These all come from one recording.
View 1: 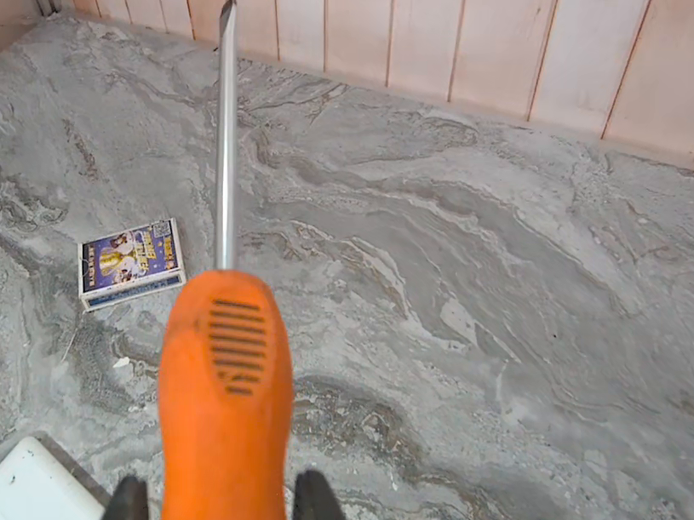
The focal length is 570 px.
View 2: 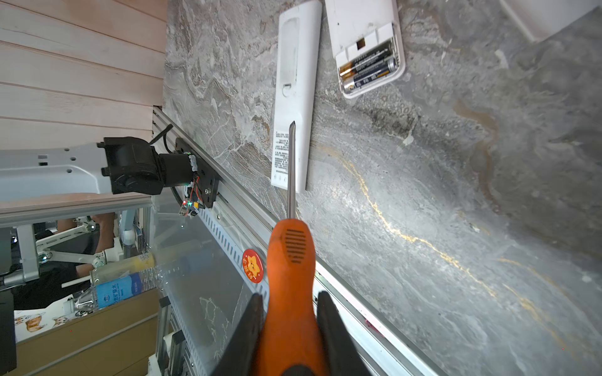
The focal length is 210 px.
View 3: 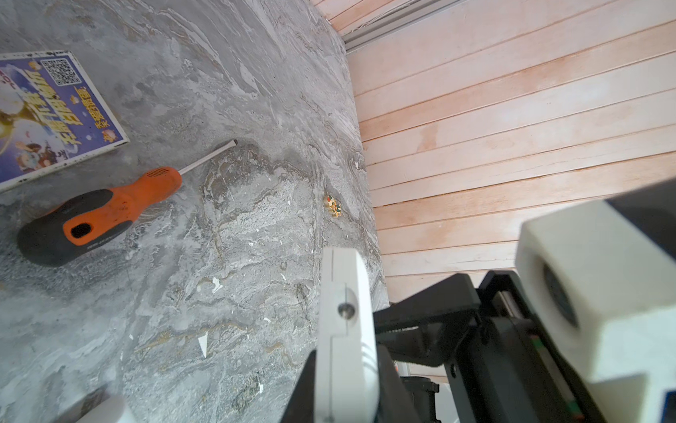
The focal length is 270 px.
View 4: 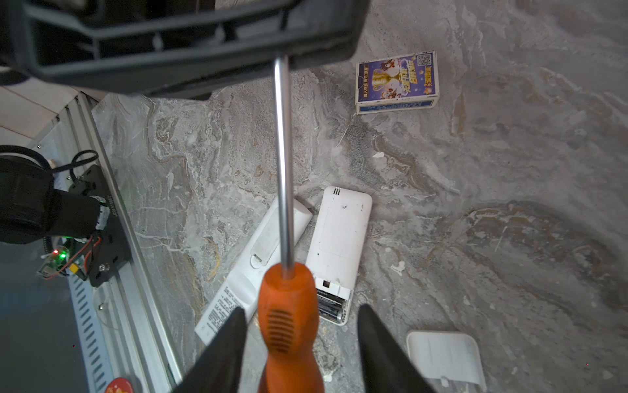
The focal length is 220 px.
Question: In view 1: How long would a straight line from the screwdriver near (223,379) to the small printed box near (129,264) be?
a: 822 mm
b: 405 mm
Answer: b: 405 mm

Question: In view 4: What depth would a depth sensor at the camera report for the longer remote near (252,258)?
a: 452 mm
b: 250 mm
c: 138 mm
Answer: b: 250 mm

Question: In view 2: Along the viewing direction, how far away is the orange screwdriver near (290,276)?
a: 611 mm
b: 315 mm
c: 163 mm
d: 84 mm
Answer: d: 84 mm

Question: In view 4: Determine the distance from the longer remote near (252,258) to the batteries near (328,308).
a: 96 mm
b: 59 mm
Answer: a: 96 mm

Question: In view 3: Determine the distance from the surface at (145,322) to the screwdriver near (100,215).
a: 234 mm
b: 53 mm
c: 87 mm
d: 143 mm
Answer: c: 87 mm

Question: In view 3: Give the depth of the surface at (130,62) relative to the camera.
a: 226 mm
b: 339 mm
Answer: a: 226 mm

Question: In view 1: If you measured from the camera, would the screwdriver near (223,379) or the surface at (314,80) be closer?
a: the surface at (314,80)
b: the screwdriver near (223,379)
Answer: b: the screwdriver near (223,379)

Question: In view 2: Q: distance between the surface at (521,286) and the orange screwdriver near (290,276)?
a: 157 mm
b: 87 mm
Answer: a: 157 mm

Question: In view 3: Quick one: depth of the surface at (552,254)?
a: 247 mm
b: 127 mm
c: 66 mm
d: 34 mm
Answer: c: 66 mm

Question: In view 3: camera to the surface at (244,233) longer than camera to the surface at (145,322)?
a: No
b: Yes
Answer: b: Yes

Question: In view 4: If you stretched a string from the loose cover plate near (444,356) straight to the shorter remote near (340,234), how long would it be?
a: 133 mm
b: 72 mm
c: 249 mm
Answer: a: 133 mm

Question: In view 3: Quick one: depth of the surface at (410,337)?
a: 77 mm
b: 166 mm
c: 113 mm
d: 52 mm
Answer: b: 166 mm

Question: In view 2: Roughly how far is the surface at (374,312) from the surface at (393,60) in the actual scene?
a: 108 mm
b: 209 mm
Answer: b: 209 mm

